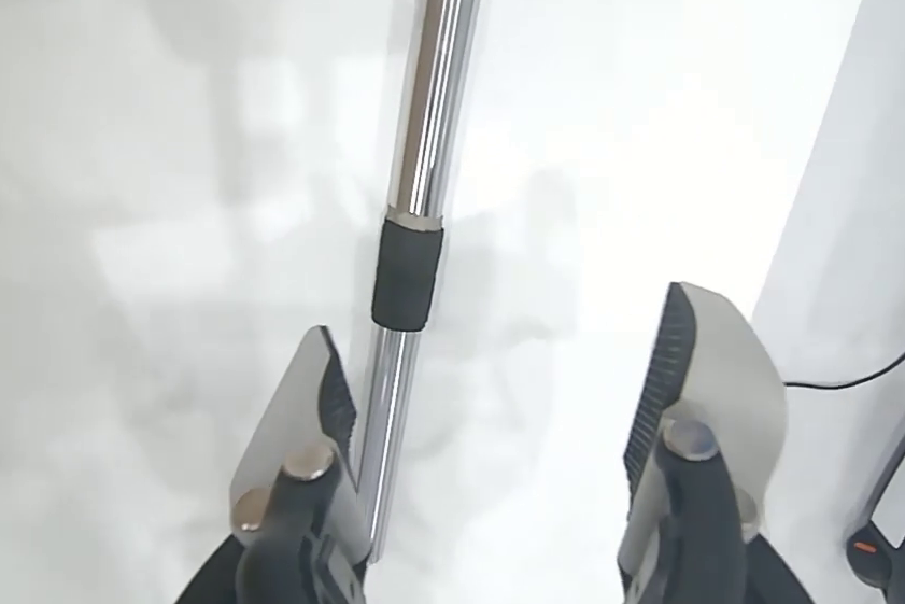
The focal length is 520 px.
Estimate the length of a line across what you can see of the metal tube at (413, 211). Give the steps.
Real size ~ 1.7 cm
Edge pixels: (387, 207), (444, 216)
Size in the image = sqrt((444 - 387)**2 + (216 - 207)**2) = 58 px
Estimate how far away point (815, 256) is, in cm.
89.0
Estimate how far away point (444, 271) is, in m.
0.175
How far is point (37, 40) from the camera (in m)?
0.131
